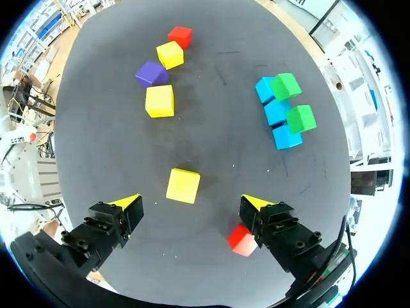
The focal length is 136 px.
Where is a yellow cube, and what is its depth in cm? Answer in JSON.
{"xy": [183, 185], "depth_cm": 13.0}
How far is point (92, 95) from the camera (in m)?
0.166
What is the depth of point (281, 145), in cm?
16.2
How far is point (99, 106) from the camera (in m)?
0.165
